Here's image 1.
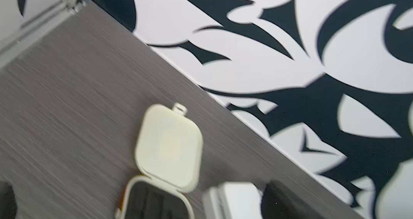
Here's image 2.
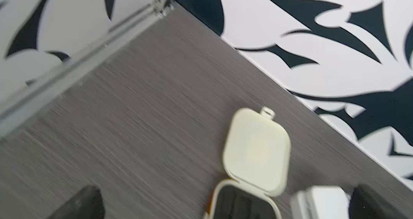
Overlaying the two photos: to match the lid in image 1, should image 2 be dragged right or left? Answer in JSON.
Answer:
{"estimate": "left"}
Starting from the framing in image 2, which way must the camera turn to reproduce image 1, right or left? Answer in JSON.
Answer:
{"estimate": "right"}
